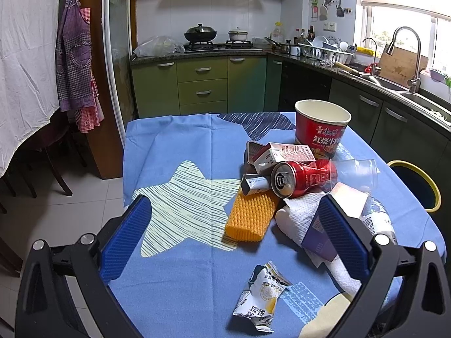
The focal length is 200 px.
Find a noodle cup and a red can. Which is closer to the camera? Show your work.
Noodle cup: pixel (322, 125), depth ≈ 38.2 cm
Red can: pixel (301, 178), depth ≈ 27.1 cm
Comparison: 27.1 < 38.2
Closer to the camera: red can
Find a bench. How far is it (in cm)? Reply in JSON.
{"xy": [184, 156], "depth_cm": 44.5}
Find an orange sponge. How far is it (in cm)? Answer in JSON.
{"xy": [250, 216], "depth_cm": 27.2}
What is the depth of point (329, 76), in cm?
112.0
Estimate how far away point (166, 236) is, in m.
0.27
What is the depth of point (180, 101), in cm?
176.9
